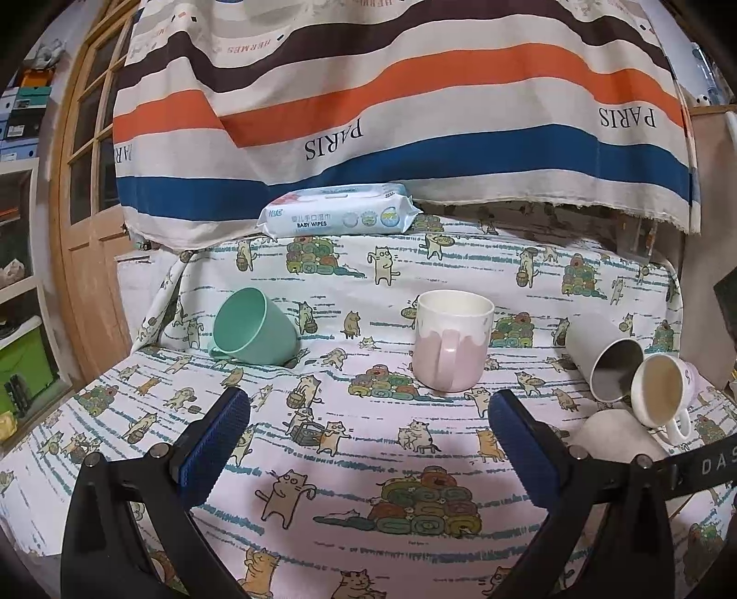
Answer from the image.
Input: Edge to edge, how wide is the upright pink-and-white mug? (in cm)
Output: About 7.8 centimetres across.
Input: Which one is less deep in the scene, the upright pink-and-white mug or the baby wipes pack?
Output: It looks like the upright pink-and-white mug is nearer.
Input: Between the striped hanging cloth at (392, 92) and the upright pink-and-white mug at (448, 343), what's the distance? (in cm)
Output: About 36.3 centimetres.
